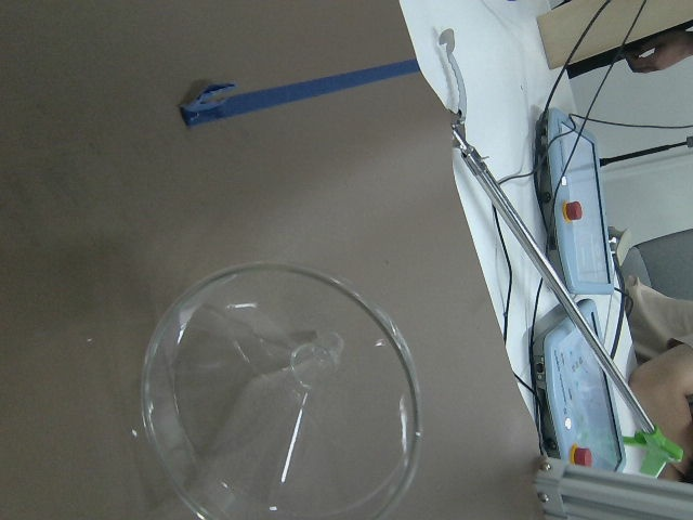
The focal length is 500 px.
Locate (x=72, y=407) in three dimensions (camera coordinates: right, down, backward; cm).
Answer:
(-10.5, 5.5, -19.1)

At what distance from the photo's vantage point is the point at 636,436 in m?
0.844

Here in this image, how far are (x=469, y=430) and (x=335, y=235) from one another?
196 mm

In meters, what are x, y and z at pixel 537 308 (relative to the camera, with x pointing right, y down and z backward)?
(0.278, 0.066, -0.734)

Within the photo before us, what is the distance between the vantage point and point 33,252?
0.188 meters

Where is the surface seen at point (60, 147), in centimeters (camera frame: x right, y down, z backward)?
(-11.4, -4.6, -20.0)

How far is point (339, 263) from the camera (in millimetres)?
306

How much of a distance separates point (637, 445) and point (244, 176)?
2.916ft

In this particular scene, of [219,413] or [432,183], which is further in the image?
[432,183]

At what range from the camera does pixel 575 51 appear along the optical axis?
2.787ft

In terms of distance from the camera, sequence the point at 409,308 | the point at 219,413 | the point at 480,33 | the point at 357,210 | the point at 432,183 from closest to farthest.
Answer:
the point at 219,413
the point at 357,210
the point at 409,308
the point at 432,183
the point at 480,33

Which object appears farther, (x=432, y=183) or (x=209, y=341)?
(x=432, y=183)

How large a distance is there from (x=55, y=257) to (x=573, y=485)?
42.9 cm

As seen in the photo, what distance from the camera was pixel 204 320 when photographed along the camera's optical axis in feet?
0.770

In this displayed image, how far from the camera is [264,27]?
11.21 inches

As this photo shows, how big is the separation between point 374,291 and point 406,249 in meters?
0.048

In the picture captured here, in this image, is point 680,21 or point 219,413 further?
point 680,21

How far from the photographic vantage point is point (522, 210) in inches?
29.10

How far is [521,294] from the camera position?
70.5 centimetres

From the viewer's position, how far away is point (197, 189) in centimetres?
24.2

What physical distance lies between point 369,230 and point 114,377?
0.592ft

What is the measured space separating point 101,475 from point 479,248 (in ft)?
1.709

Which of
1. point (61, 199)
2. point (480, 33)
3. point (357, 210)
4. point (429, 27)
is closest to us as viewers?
point (61, 199)
